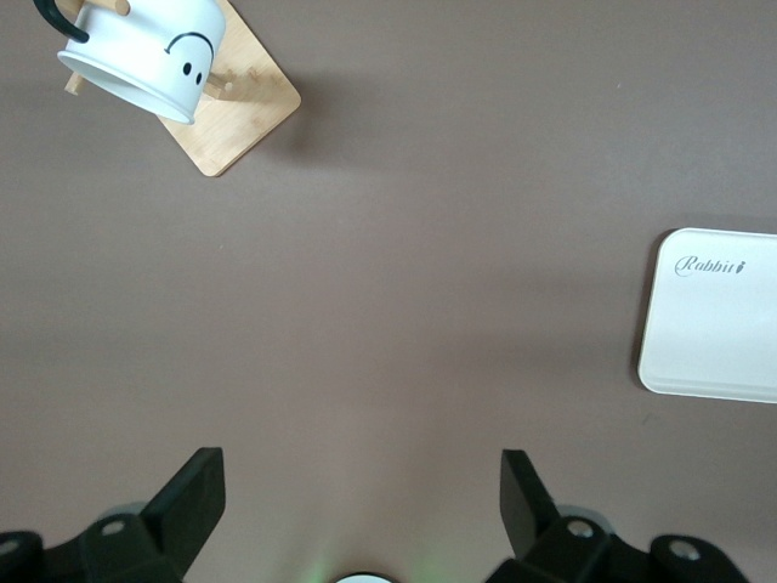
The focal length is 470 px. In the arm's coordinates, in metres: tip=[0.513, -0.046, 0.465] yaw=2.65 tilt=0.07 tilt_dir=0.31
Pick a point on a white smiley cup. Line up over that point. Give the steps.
White smiley cup: pixel (149, 57)
Where the gripper would land: (401, 294)
Error right in the image ≈ -0.162 m
Error up in the image ≈ 0.208 m
Image right, in the arm's axes = (cos(yaw), sin(yaw)) = (cos(2.65), sin(2.65)) = (-0.882, 0.472)
Image up, in the arm's axes = (-sin(yaw), cos(yaw)) = (-0.472, -0.882)
Move = error right × image right + error up × image up = -0.162 × (-0.882, 0.472) + 0.208 × (-0.472, -0.882) = (0.045, -0.260) m
Goal = tip + move = (0.513, -0.046) + (0.045, -0.260) = (0.558, -0.306) m
Length of the move = √(0.045² + (-0.260)²) = 0.264 m
Lined up before the move (within 0.02 m)? 0.264 ≥ 0.02, so no
